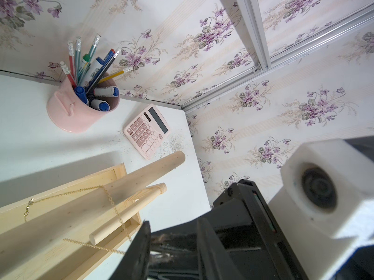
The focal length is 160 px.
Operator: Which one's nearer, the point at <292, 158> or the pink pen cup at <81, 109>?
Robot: point at <292, 158>
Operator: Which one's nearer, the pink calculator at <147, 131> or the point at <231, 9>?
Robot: point at <231, 9>
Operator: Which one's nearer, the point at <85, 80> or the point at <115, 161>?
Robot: point at <85, 80>
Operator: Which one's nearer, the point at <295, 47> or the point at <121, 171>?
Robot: point at <121, 171>
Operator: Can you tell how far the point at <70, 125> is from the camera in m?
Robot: 0.299
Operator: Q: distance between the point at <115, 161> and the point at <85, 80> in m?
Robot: 0.193
